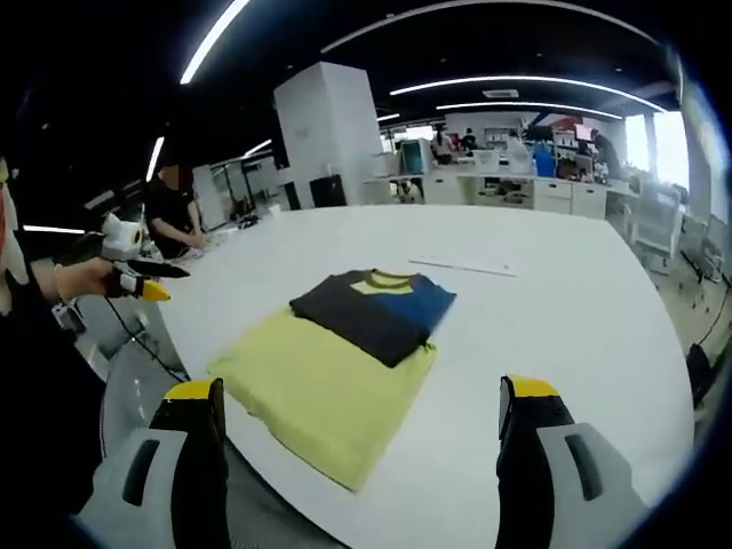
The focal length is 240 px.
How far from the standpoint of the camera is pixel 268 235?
1245mm

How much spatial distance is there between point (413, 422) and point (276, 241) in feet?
3.317

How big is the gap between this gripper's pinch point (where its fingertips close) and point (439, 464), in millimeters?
179

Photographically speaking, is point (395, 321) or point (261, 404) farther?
point (395, 321)

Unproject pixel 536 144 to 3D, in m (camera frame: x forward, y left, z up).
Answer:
(3.997, -4.159, 3.105)

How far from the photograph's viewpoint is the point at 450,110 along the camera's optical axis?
5429 millimetres

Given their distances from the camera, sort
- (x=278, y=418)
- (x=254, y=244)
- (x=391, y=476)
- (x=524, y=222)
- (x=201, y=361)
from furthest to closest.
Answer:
1. (x=254, y=244)
2. (x=524, y=222)
3. (x=201, y=361)
4. (x=278, y=418)
5. (x=391, y=476)

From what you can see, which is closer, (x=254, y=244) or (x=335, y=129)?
(x=254, y=244)

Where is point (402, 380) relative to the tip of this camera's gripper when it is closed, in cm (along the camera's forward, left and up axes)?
(18.7, -4.5, -9.2)

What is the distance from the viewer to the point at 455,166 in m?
2.479

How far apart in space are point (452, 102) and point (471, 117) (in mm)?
711

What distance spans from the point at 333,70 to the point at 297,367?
138.04 inches

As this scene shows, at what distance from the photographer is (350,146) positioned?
285.4 cm

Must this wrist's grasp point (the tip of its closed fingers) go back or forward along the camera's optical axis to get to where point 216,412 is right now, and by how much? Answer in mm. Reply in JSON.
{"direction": "back", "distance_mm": 51}

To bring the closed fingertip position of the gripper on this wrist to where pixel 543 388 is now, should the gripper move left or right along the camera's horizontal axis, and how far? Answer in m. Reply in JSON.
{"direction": "right", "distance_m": 0.066}

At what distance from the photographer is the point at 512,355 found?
0.978 feet

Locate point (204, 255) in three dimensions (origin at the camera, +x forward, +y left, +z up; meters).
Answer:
(1.228, 0.941, 0.118)

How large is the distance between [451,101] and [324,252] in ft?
22.042

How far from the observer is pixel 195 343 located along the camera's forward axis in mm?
476

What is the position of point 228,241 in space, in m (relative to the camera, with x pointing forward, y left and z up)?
(1.371, 0.850, 0.214)

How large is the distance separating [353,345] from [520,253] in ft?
1.652

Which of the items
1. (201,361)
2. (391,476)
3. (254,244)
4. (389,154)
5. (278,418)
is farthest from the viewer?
(389,154)

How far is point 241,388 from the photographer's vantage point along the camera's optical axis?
33.9 centimetres

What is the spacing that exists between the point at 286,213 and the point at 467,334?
166.7 cm

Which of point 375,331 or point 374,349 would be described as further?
point 375,331

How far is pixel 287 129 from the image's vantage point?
297.2 cm

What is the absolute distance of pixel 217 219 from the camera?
216.64 inches
